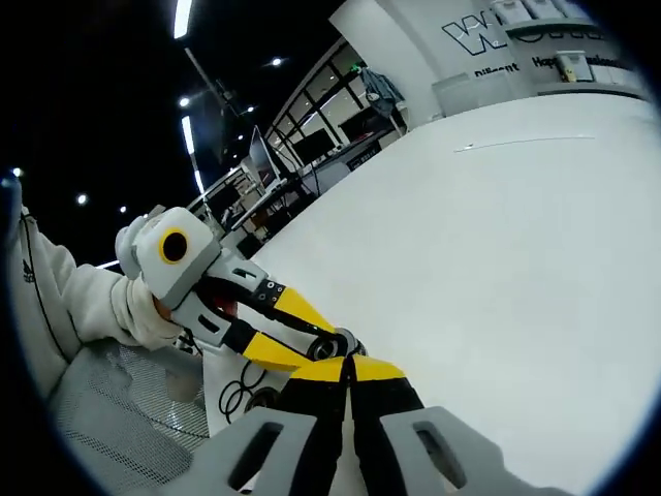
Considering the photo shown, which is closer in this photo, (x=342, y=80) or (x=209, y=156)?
(x=342, y=80)

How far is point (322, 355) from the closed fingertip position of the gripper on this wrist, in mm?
22

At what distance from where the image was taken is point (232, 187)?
10.971 ft

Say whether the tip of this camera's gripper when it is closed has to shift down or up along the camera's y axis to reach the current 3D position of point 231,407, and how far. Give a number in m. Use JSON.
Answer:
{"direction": "down", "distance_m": 0.092}

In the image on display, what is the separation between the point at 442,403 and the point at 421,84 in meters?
2.57

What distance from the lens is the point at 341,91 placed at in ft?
10.28

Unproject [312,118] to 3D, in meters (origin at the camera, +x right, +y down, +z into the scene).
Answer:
(-0.606, -2.924, 4.051)

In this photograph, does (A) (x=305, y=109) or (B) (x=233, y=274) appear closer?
(B) (x=233, y=274)

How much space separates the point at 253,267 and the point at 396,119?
2.70 m

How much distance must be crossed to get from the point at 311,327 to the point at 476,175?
27.6cm

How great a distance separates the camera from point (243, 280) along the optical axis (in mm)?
166

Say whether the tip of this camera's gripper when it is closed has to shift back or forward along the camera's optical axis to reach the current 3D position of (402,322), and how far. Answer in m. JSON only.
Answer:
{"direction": "forward", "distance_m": 0.020}

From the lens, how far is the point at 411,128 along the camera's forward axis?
7.169 feet

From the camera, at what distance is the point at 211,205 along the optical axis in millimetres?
3198

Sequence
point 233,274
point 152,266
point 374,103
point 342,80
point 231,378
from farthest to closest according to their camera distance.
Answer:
1. point 342,80
2. point 374,103
3. point 231,378
4. point 233,274
5. point 152,266

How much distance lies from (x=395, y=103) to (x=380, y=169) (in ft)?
6.87

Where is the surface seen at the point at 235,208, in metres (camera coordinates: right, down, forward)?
(-1.920, -0.836, 3.637)

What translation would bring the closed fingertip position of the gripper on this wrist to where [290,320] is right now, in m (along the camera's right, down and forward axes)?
(-0.041, -0.012, 0.028)

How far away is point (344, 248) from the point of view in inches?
11.66

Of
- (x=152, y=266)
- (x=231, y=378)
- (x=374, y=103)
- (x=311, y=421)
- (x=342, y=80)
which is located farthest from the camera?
(x=342, y=80)

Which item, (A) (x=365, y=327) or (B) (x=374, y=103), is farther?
(B) (x=374, y=103)

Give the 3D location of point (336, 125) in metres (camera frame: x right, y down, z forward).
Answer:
(-0.086, -2.560, 3.838)

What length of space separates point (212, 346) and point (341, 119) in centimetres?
439.7

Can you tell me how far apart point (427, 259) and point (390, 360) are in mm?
94

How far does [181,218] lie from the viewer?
0.462 ft

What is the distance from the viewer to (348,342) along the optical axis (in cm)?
13.3

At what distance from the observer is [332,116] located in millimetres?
3718
